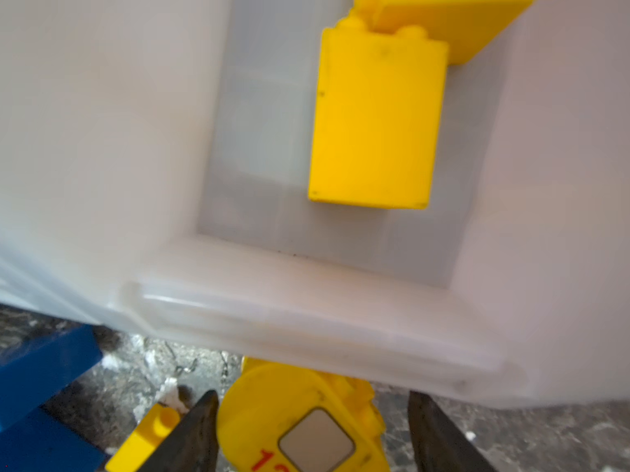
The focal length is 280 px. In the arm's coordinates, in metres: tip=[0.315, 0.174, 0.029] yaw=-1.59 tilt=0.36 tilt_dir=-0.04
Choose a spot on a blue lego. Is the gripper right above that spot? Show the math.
Blue lego: at (36, 458)
Going straight down, the gripper lands at: (313, 405)
Error right in the image ≈ -0.105 m
Error up in the image ≈ -0.024 m
Image right, in the arm's axes = (cos(yaw), sin(yaw)) = (cos(-1.59), sin(-1.59)) = (-0.019, -1.000)
Image up, in the arm's axes = (-sin(yaw), cos(yaw)) = (1.000, -0.019)
Move = error right × image right + error up × image up = -0.105 × (-0.019, -1.000) + (-0.024) × (1.000, -0.019) = (-0.022, 0.105) m
Target = tip + move = (0.315, 0.174) + (-0.022, 0.105) = (0.293, 0.279) m
Length of the move = √((-0.022)² + 0.105²) = 0.107 m
Lined up (within 0.02 m)? 0.107 ≥ 0.02, so no
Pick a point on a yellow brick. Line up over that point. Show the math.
Yellow brick: at (382, 74)
Going straight down, the gripper lands at: (313, 405)
Error right in the image ≈ 0.016 m
Error up in the image ≈ 0.093 m
Image right, in the arm's axes = (cos(yaw), sin(yaw)) = (cos(-1.59), sin(-1.59)) = (-0.019, -1.000)
Image up, in the arm's axes = (-sin(yaw), cos(yaw)) = (1.000, -0.019)
Move = error right × image right + error up × image up = 0.016 × (-0.019, -1.000) + 0.093 × (1.000, -0.019) = (0.093, -0.018) m
Target = tip + move = (0.315, 0.174) + (0.093, -0.018) = (0.408, 0.156) m
Length of the move = √(0.093² + (-0.018)²) = 0.095 m
Already lined up (within 0.02 m)? 0.095 ≥ 0.02, so no
